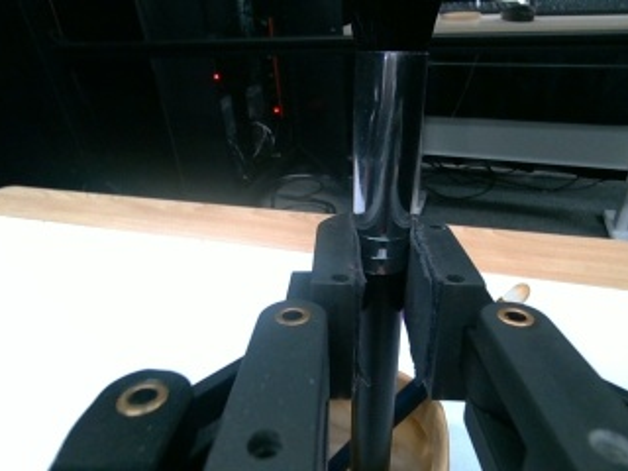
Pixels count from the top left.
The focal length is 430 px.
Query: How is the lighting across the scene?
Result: Bright, washed-out tabletop; dark background
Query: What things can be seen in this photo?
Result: A black gripper holding a dark, shiny rod-like object, a white surface with a wood-look edge, part of a tan round container, and cables and red lights in the background.
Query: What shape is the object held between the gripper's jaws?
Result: It is long, straight and cylindrical.
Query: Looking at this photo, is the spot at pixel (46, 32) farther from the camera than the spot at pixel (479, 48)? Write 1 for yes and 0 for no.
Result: 1
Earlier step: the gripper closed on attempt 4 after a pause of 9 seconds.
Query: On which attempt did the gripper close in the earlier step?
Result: The gripper closed on attempt 4.
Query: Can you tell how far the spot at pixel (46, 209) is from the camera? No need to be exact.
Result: 0.55 meters
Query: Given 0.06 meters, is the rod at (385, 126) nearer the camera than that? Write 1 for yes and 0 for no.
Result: 0
